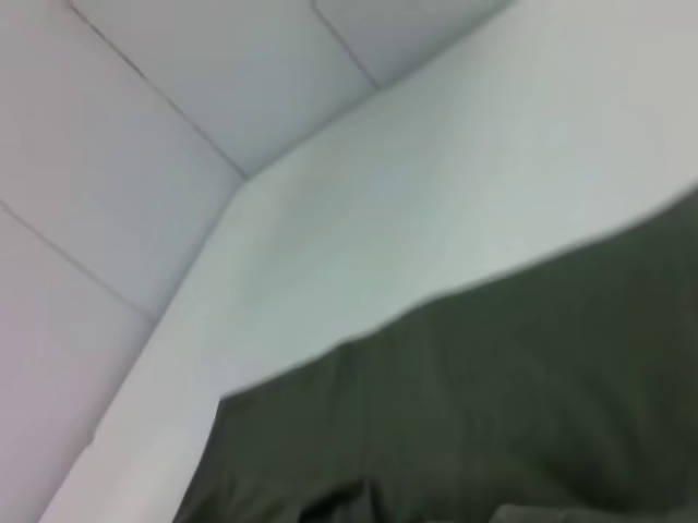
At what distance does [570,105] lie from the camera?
620 millimetres

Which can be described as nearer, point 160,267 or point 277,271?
point 277,271

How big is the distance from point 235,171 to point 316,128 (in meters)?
0.226

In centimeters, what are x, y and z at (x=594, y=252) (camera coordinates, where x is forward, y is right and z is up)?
(45.6, 16.4, 0.8)

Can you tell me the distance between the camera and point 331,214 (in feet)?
2.844

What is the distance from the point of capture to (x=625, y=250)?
43.8cm

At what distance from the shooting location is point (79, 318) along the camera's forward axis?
1009 mm

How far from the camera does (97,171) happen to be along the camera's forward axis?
109.5 cm

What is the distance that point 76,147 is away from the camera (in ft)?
3.535

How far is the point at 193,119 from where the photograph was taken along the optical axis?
4.056 feet

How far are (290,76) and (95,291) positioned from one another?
0.469m

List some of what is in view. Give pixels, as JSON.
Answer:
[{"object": "shirt", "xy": [491, 426]}]

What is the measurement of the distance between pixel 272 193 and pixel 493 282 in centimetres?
67.2

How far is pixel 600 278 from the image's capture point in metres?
0.435

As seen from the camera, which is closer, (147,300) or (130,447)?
(130,447)

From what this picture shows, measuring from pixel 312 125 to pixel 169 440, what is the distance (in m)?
0.629

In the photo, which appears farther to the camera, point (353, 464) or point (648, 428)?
point (353, 464)

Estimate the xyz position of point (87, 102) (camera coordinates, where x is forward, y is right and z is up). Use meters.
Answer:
(1.114, -0.447, 0.268)
